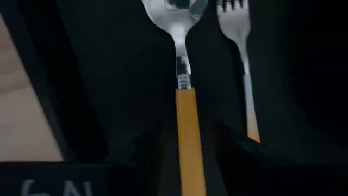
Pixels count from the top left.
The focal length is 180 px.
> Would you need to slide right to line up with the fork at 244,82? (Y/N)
Y
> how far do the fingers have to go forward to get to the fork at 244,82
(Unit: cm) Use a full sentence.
Measured along the approach axis, the fingertips are short of the fork at 244,82 by 2.7cm.
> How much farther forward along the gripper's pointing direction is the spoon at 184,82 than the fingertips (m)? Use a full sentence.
Ignoring sideways offset, the spoon at 184,82 is ahead of the fingertips along the gripper's pointing direction by 0.011m.
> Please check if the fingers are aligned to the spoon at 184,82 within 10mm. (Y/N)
N
